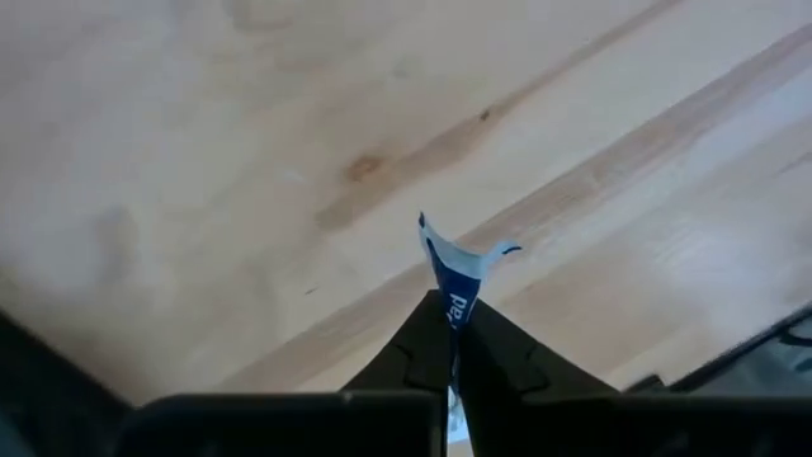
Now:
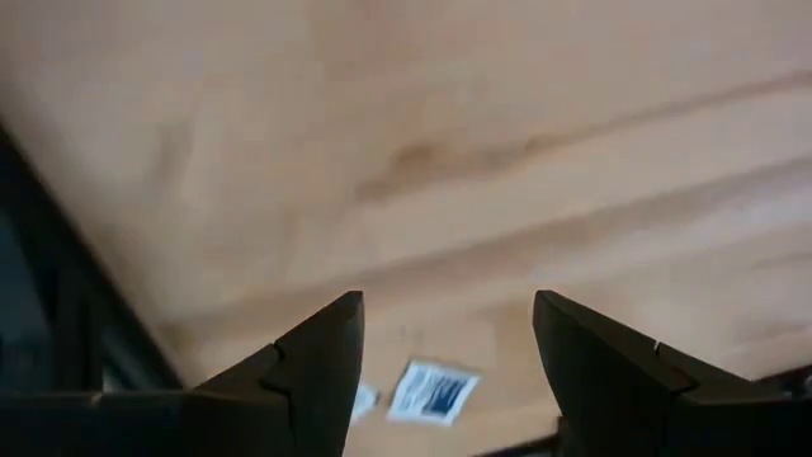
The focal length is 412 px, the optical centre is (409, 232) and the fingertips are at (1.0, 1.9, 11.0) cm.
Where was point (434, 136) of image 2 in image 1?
[379, 138]
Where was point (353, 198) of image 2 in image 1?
[316, 229]
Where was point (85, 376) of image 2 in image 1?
out of view
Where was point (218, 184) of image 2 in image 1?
[173, 258]
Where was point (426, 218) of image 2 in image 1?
[403, 228]
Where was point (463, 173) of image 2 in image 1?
[424, 168]
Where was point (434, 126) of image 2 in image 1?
[376, 128]
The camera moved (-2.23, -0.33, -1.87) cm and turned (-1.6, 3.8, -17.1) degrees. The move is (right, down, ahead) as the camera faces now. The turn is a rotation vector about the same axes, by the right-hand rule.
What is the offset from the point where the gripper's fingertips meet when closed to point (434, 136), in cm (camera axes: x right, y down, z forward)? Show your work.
Match in image 1: (379, 138)
Lens distortion: small
Corrected for the turn = (379, 138) rotated by (1.6, -3.8, 17.1) degrees = (383, 117)
Shift in x = 383 - 434 = -51 px
Pixels from centre = 383 - 409 = -26 px
Depth = (focal length * move right - pixels from centre * move ahead) / shift = (412 * (-2.23) - (-26) * (-1.87)) / (-51) = (-918.76 - 48.62) / (-51) = -967.38 / (-51) = 19.0 cm
Right of the camera = (x - centre x) * depth / focal length = (434 - 409) * 19.0 / 412 = 1.2 cm
Down from the camera = (y - centre y) * depth / focal length = (136 - 232) * 19.0 / 412 = -4.4 cm
Offset = (right, down, depth) - fingertips = (1.2, -4.4, 19.0) - (1.0, 1.9, 11.0) = (0.2, -6.3, 8.0) cm
Between the fingers? no
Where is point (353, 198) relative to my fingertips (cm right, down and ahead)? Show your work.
Match in image 1: (316, 229)
Lens distortion: small
Corrected for the turn = (316, 229) rotated by (1.6, -3.8, 17.1) degrees = (294, 186)
Shift in x = 294 - 353 = -59 px
Pixels from centre = 294 - 409 = -115 px
Depth = (focal length * move right - pixels from centre * move ahead) / shift = (412 * (-2.23) - (-115) * (-1.87)) / (-59) = (-918.76 - 215.05) / (-59) = -1133.81 / (-59) = 19.2 cm
Right of the camera = (x - centre x) * depth / focal length = (353 - 409) * 19.2 / 412 = -2.6 cm
Down from the camera = (y - centre y) * depth / focal length = (198 - 232) * 19.2 / 412 = -1.6 cm
Offset = (right, down, depth) - fingertips = (-2.6, -1.6, 19.2) - (1.0, 1.9, 11.0) = (-3.6, -3.5, 8.2) cm
Between the fingers? no
